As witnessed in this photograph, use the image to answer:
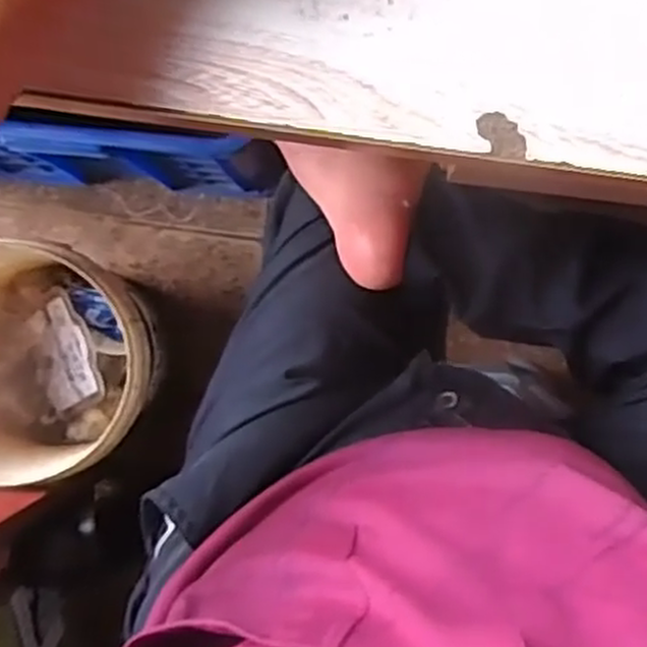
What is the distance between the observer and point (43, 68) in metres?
0.349

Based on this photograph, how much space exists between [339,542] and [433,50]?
0.781 ft

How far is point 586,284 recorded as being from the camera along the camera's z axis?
0.545 m

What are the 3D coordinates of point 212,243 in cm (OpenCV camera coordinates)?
(-14.6, -11.0, 113.2)

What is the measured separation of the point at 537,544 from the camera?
33.6 cm

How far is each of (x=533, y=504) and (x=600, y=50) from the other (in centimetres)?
22.3

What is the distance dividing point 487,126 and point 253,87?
110 millimetres

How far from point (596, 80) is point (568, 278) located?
0.704 feet

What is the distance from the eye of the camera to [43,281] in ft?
3.568

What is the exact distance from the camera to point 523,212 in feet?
1.844

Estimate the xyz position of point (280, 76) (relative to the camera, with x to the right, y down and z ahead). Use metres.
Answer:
(-0.017, -0.113, 0.369)

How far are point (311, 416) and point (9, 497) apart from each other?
1.595 feet

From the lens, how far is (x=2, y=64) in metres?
0.333

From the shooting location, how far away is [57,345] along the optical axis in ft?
3.448

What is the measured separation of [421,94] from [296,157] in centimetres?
23.4

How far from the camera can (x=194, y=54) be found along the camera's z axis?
371 millimetres

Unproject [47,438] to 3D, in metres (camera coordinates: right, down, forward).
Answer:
(-0.353, 0.155, 1.105)

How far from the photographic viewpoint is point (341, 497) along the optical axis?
1.337 feet
